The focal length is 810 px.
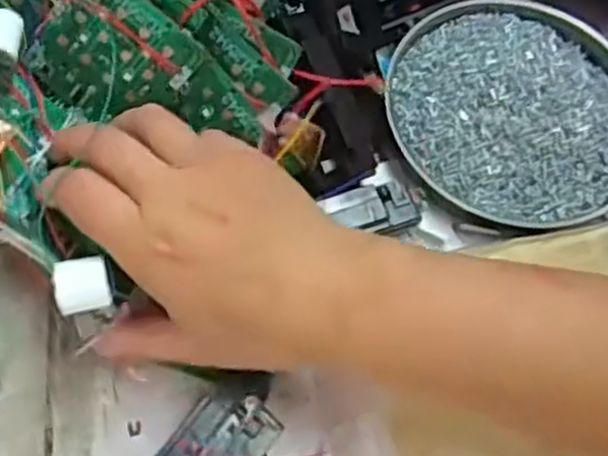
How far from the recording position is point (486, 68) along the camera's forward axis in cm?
45.9

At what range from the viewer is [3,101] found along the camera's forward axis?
14.72 inches

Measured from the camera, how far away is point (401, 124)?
0.467 m

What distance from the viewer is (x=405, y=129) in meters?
0.466

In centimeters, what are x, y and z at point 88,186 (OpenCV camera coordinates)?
(-9.2, -1.8, 33.6)

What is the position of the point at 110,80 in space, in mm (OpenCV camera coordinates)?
(-96, -73, 387)

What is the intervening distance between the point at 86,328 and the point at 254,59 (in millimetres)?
152

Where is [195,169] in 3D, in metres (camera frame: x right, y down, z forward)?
(-0.047, -0.026, 0.345)

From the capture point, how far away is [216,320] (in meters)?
0.340

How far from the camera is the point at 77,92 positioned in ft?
1.286

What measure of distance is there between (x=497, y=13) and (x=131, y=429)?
31.1cm

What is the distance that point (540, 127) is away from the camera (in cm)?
46.4

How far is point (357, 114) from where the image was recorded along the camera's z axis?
441mm

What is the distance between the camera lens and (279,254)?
33.1 cm
